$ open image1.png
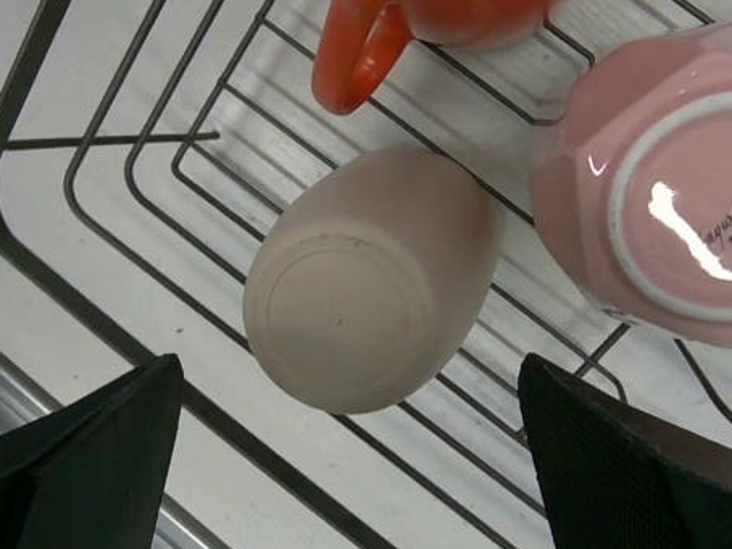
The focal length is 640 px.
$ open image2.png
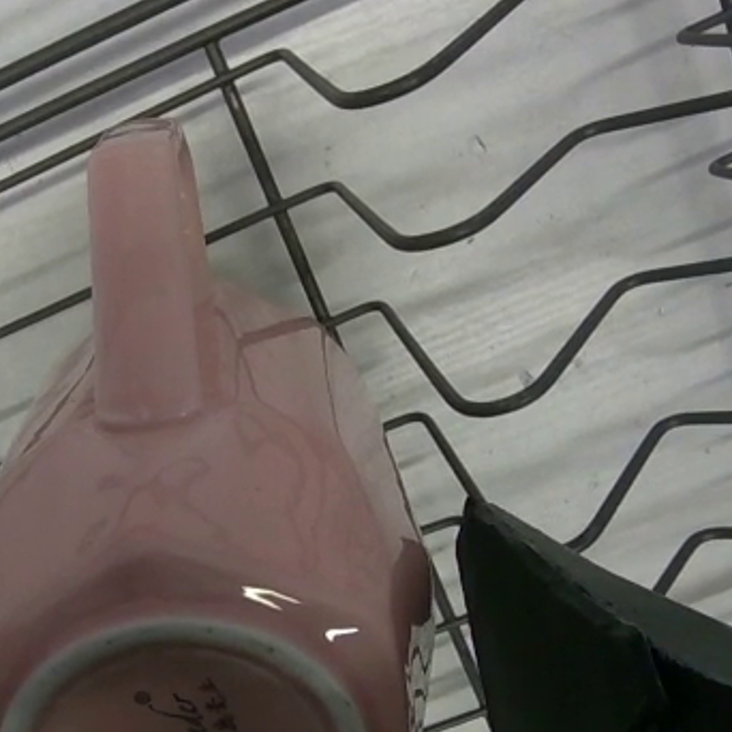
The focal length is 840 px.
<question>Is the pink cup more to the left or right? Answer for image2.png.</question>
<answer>Left</answer>
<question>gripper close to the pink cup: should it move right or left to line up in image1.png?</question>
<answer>Right</answer>
